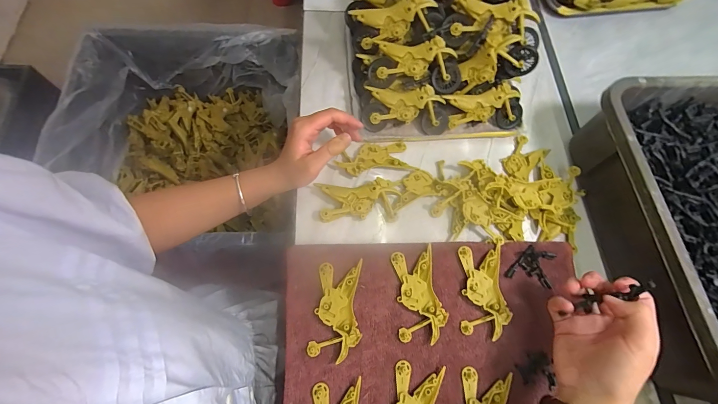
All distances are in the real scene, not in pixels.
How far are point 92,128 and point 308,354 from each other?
57.4 centimetres

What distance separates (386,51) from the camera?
1.309 feet

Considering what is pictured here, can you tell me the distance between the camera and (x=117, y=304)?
215 millimetres

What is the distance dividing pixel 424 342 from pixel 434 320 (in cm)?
2.5

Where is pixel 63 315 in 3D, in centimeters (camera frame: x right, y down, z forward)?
(-17.5, 6.7, 18.4)

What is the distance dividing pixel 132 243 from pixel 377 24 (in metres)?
0.366

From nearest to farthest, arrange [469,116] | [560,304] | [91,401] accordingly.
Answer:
[91,401]
[560,304]
[469,116]

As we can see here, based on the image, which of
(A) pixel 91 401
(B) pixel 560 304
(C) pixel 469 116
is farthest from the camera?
(C) pixel 469 116

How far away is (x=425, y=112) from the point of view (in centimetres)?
42.7

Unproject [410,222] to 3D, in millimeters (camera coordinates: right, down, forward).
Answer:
(65, 26, 394)

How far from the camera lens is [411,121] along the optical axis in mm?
436

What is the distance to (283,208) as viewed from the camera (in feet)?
2.114

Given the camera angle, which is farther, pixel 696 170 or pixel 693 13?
pixel 693 13

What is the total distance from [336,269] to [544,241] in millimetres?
253

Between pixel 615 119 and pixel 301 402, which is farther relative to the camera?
pixel 615 119

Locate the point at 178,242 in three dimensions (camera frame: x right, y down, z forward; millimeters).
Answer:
(-218, 49, 375)

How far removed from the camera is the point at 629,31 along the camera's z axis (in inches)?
20.96

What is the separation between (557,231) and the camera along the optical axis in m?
0.395

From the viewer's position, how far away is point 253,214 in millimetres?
638

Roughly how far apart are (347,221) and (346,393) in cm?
18.8

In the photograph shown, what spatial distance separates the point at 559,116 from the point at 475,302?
1.015 feet

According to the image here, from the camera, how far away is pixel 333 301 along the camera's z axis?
1.124 ft

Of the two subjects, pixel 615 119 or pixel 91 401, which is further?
pixel 615 119
